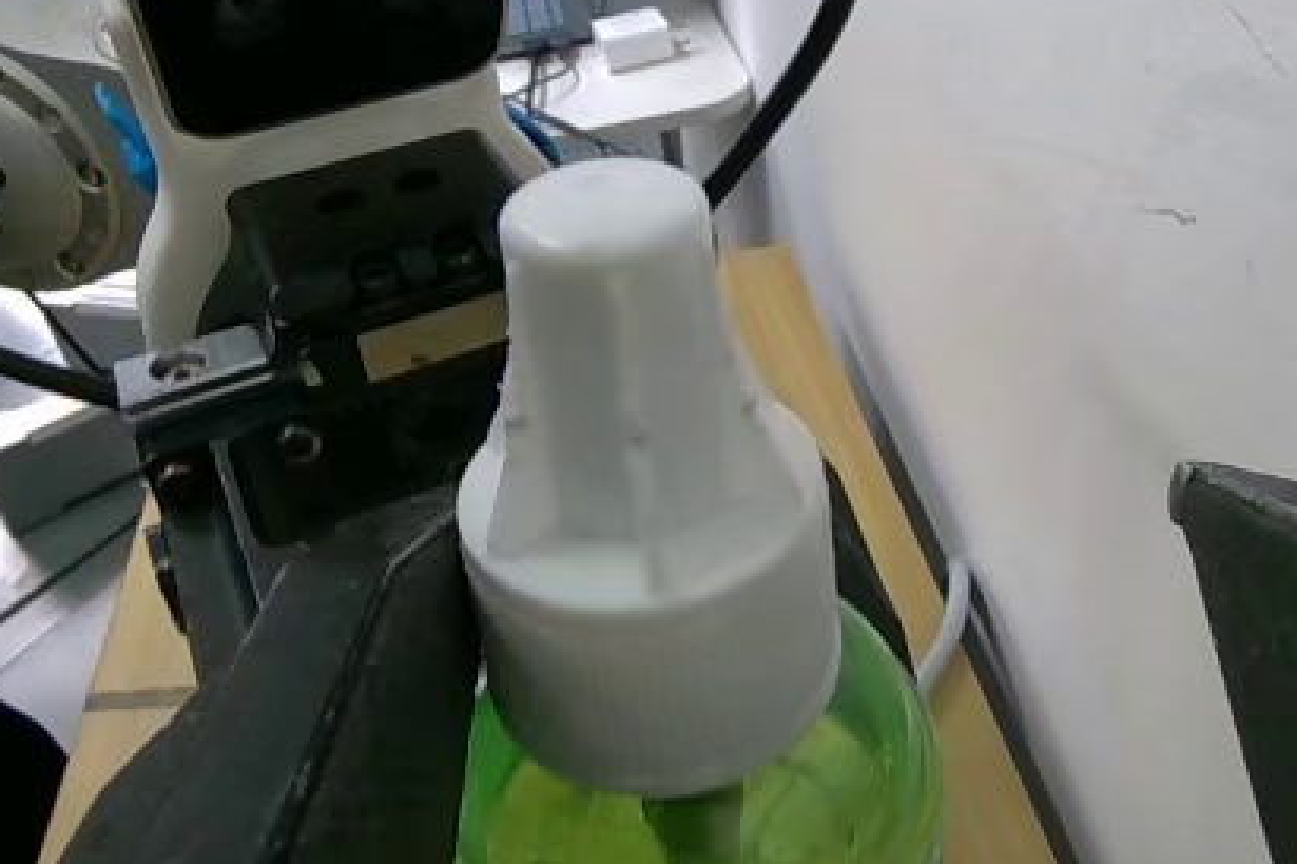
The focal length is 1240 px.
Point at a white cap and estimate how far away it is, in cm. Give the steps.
Location: (646, 514)
Endpoints: (574, 164), (698, 788)
Apparent size = √((698 - 574)² + (788 - 164)²) = 636 px
Real size ≈ 4.7 cm
Depth = focal length × real size / apparent size = 1240 × 4.7 / 636 = 9.2 cm
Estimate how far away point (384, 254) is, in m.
0.153
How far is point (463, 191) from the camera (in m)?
0.161
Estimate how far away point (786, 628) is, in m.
0.092
